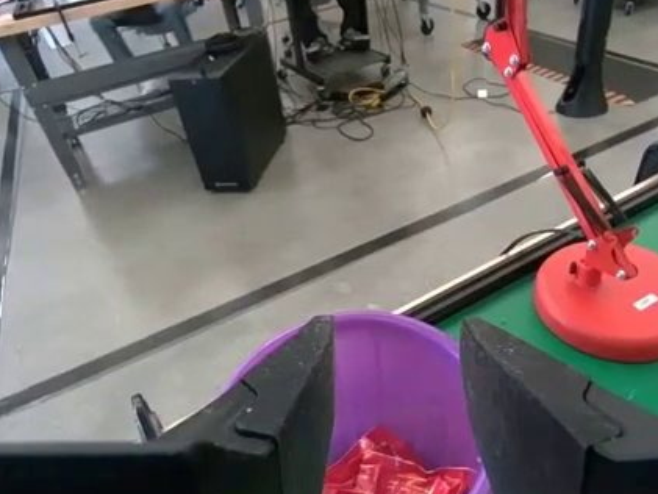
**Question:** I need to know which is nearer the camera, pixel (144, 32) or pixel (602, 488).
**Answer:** Pixel (602, 488)

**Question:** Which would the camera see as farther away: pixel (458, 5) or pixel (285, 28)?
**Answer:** Pixel (458, 5)

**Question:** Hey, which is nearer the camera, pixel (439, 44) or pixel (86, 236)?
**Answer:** Pixel (86, 236)

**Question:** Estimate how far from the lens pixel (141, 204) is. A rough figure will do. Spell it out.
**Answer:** Two hundred fifty-four centimetres

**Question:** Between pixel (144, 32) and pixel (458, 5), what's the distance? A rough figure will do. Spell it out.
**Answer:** Two hundred sixty-nine centimetres

